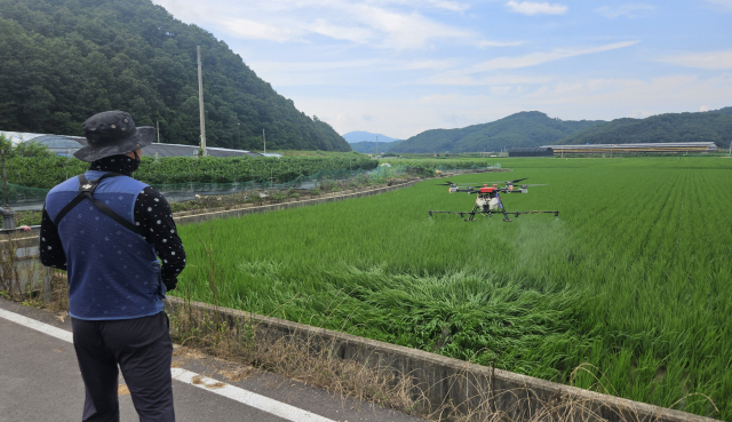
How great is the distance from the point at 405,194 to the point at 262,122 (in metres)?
45.5

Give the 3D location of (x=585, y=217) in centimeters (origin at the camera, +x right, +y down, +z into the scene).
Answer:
(483, 15, 933)

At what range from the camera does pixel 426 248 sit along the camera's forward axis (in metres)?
5.62

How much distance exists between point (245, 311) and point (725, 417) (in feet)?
9.80

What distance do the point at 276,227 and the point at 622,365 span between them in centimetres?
656

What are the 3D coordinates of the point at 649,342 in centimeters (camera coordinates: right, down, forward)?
(188, 87, 280)

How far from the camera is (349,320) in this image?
341cm

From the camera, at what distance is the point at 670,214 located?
10211 mm

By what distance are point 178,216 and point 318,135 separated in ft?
205

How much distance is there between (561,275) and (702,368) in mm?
1880

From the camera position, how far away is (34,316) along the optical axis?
3990mm

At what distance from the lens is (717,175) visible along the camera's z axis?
28.0 metres

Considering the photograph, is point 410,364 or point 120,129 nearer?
point 120,129

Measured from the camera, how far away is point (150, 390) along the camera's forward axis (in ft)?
5.38

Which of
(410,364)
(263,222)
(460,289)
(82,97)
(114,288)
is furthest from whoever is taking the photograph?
(82,97)

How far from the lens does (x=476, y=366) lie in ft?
7.95

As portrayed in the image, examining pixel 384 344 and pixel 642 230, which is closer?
pixel 384 344

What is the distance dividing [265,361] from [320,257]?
7.73 ft

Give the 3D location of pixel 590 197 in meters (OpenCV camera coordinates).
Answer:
(7.67, -0.47, 14.43)

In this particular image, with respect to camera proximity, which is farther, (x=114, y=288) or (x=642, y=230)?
(x=642, y=230)

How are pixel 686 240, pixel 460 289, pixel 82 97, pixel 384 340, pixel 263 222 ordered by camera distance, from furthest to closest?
1. pixel 82 97
2. pixel 263 222
3. pixel 686 240
4. pixel 460 289
5. pixel 384 340

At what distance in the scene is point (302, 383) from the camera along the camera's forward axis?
107 inches

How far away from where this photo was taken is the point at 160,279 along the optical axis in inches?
69.2
